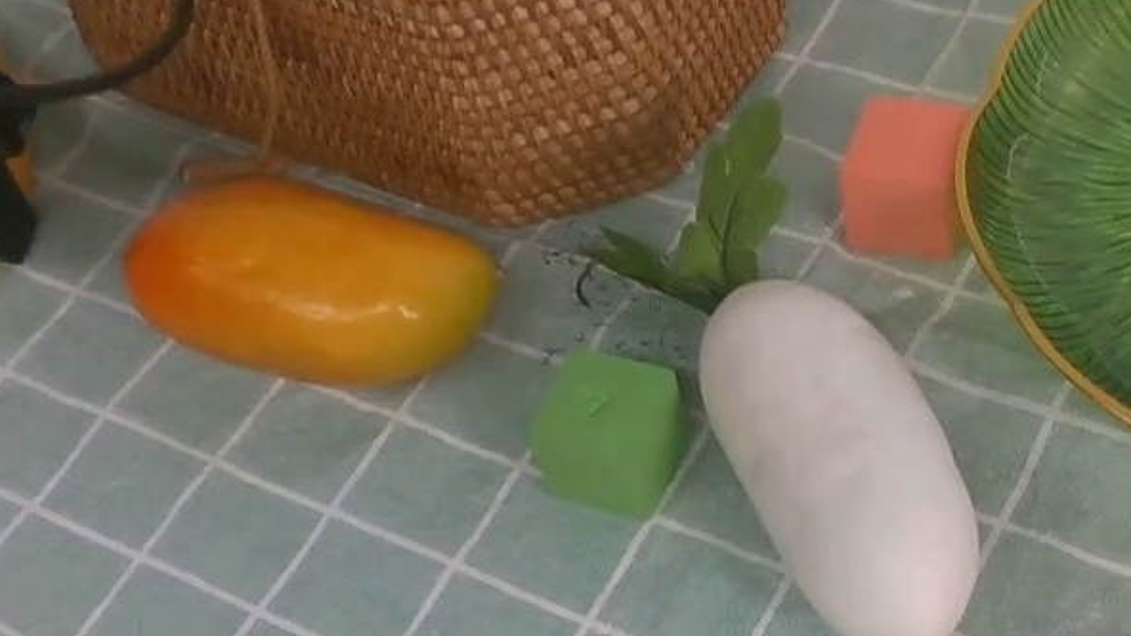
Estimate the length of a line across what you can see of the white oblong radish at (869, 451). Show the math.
True size ≈ 5.5 cm
Edges: (758, 512), (934, 416)
Size in the image = sqrt((934 - 758)^2 + (512 - 416)^2) = 200 px
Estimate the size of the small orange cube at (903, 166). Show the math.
True size ≈ 5.0 cm
Edges: (896, 255), (909, 99)
Size in the image = sqrt((909 - 896)^2 + (255 - 99)^2) = 157 px
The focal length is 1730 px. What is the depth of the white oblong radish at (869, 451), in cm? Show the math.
Distance = focal length * true size / size in the image = 1730 * 5.5 / 200 = 47.6 cm
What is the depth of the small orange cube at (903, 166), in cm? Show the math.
Distance = focal length * true size / size in the image = 1730 * 5.0 / 157 = 55.1 cm
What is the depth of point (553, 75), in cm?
54.3
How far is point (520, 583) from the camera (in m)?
0.523
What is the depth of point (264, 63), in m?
0.603
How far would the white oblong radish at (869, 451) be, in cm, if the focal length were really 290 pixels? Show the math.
Distance = focal length * true size / size in the image = 290 * 5.5 / 200 = 8.0 cm
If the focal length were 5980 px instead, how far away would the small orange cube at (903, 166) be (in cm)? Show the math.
Distance = focal length * true size / size in the image = 5980 * 5.0 / 157 = 190.4 cm
